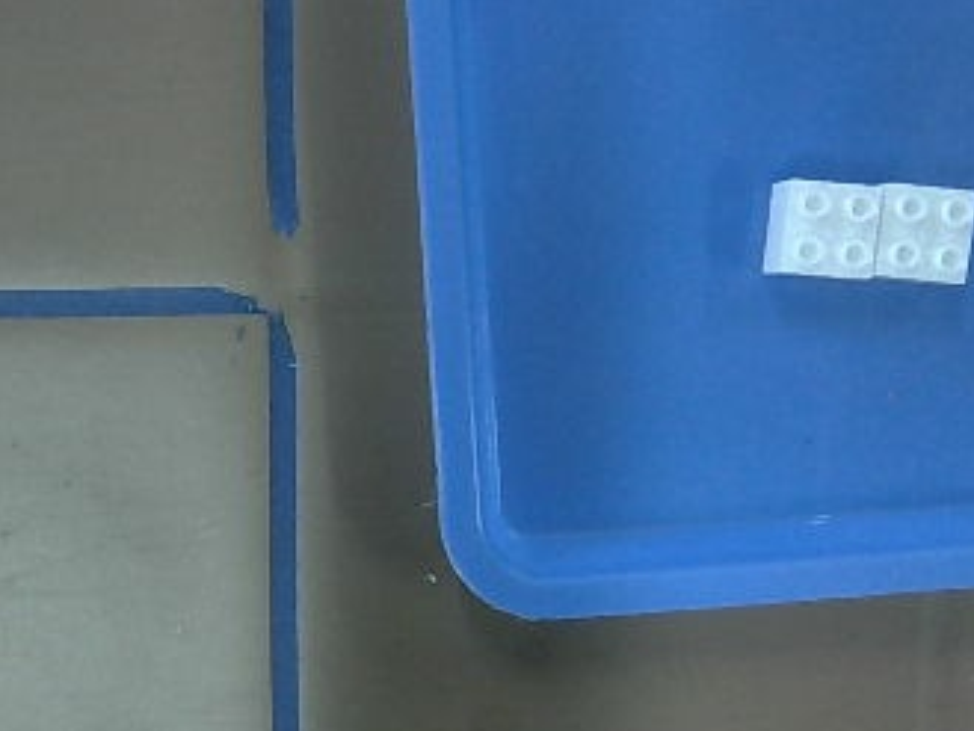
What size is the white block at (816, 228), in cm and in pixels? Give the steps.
Physical span ≈ 3.6 cm
Endpoints: (767, 226), (877, 232)
Span in pixels = sqrt((877 - 767)^2 + (232 - 226)^2) = 110 px
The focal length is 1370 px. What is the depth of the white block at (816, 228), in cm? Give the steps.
Distance = focal length * physical span / span in pixels = 1370 * 3.6 / 110 = 44.8 cm
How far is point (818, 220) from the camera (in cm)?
46.7
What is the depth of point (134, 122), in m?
0.48
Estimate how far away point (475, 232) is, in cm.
48.3
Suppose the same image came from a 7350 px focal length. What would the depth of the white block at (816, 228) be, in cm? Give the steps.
Distance = focal length * physical span / span in pixels = 7350 * 3.6 / 110 = 240.5 cm
